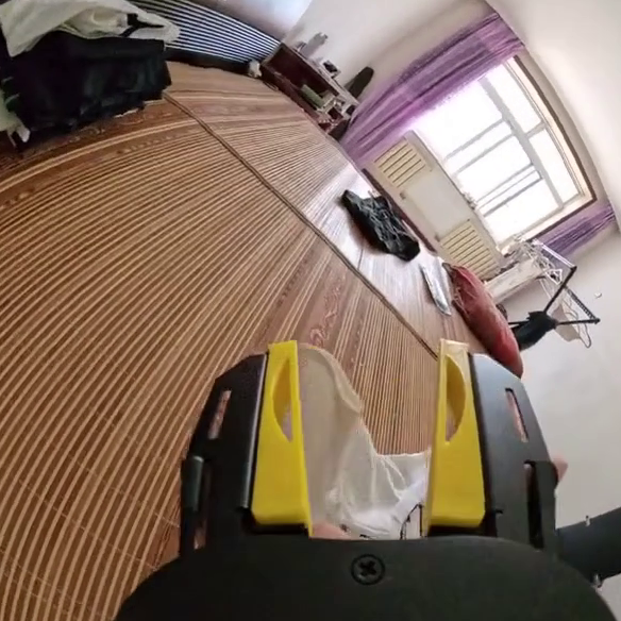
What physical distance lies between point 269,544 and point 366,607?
22mm

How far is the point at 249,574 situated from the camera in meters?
0.043

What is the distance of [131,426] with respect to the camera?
328mm

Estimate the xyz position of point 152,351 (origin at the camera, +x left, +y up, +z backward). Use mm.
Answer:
(229, -53, -404)

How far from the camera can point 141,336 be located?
1.327 ft

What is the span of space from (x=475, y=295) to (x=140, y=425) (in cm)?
166.1

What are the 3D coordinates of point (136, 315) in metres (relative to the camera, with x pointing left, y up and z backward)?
(0.260, -0.002, -0.415)

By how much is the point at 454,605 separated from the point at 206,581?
0.047m

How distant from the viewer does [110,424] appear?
311 mm

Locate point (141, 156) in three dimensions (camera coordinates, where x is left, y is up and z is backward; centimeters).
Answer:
(37.9, 33.8, -57.4)

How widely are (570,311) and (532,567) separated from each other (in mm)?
3728

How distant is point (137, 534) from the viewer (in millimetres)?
254

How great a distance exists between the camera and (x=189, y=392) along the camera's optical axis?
40.7 cm

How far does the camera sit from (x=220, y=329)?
50.6cm

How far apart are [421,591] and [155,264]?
1.793 feet

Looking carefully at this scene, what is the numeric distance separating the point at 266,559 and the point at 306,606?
0.012m

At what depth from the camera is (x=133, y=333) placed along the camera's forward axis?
0.397 meters

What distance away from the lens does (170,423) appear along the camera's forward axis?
0.364 metres
